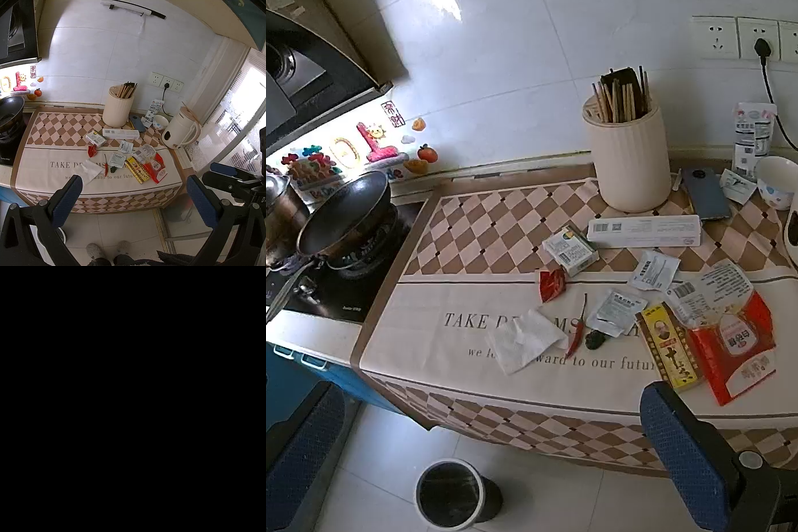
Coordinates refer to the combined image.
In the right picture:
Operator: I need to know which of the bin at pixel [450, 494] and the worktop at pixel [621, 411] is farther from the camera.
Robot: The bin.
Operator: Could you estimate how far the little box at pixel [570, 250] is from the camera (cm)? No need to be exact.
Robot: 69 cm.
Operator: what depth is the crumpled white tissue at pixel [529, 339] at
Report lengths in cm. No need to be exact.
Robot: 62 cm.
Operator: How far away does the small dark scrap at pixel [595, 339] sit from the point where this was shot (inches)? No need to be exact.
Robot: 23 in.
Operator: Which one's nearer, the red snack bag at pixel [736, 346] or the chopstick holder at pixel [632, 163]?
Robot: The red snack bag.
